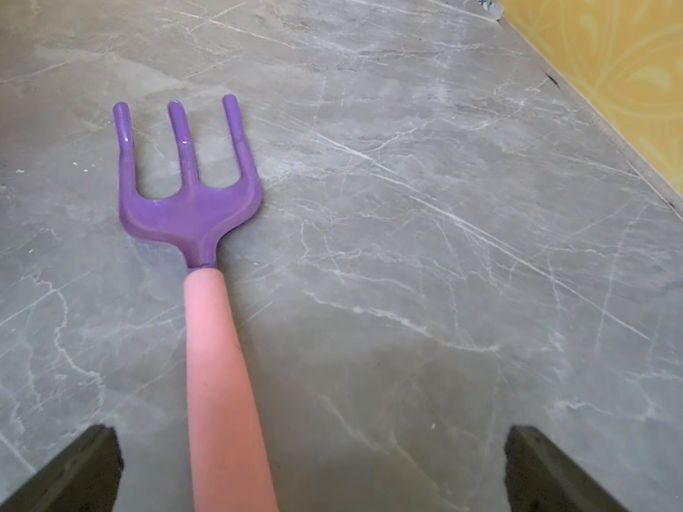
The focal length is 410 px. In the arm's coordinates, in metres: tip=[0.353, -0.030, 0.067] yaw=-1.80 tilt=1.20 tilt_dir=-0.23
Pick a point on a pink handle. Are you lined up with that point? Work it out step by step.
Pink handle: at (236, 509)
Where the gripper would land if lowered straight down: (302, 500)
Error right in the picture ≈ -0.020 m
Error up in the picture ≈ -0.005 m
Picture right, in the arm's axes = (cos(yaw), sin(yaw)) = (cos(-1.80), sin(-1.80)) = (-0.227, -0.974)
Picture up, in the arm's axes = (-sin(yaw), cos(yaw)) = (0.974, -0.227)
Move = error right * picture right + error up * picture up = -0.020 * (-0.227, -0.974) + (-0.005) * (0.974, -0.227) = (0.000, 0.021) m
Target = tip + move = (0.353, -0.030) + (0.000, 0.021) = (0.353, -0.009) m
Distance to move = sqrt(0.000^2 + 0.021^2) = 0.021 m
Lined up (within 0.02 m)? 0.021 >= 0.02, so no
